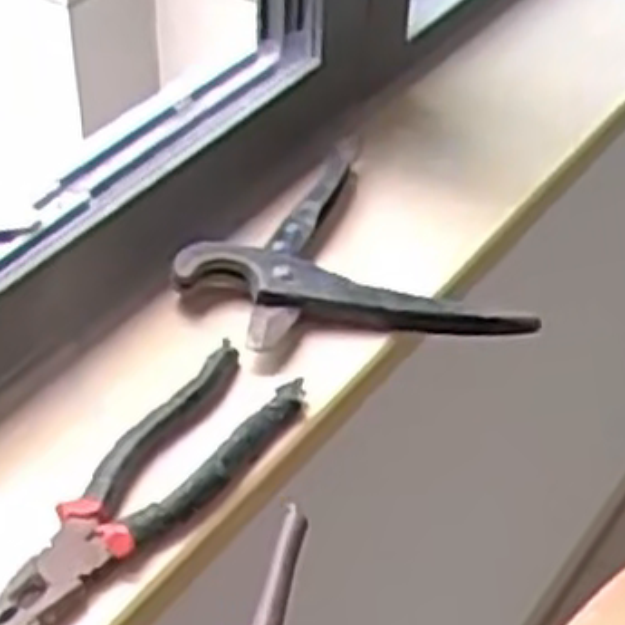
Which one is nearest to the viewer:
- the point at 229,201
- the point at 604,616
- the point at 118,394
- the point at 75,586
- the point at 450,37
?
the point at 604,616

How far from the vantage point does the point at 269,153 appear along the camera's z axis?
0.726 m

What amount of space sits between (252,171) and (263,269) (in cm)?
8.9

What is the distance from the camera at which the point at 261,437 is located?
1.955 ft

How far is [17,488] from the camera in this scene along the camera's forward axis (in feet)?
1.950

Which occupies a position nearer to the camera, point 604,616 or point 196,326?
point 604,616

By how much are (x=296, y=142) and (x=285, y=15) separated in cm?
44.6

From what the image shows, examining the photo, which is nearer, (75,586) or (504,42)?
(75,586)

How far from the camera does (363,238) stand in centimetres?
75.5

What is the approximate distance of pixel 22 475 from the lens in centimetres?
59.4

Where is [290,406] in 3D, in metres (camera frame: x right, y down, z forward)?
(-0.010, 0.046, 0.605)

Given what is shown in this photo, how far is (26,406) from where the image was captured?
607 mm

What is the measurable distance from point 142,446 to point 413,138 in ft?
1.019

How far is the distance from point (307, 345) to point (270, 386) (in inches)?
1.16

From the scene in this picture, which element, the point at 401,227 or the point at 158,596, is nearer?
the point at 158,596

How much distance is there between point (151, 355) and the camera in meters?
0.648

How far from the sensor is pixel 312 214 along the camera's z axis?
0.702 metres

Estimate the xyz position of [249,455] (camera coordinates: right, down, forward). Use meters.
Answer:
(-0.030, 0.068, 0.589)

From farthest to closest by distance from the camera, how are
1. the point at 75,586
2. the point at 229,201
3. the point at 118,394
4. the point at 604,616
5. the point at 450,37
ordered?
the point at 450,37
the point at 229,201
the point at 118,394
the point at 75,586
the point at 604,616

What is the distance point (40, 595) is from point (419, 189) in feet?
1.218

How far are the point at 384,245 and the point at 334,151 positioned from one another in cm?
6.3

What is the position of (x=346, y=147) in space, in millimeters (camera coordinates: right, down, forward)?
(21, -98, 764)

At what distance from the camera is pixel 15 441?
0.593 metres
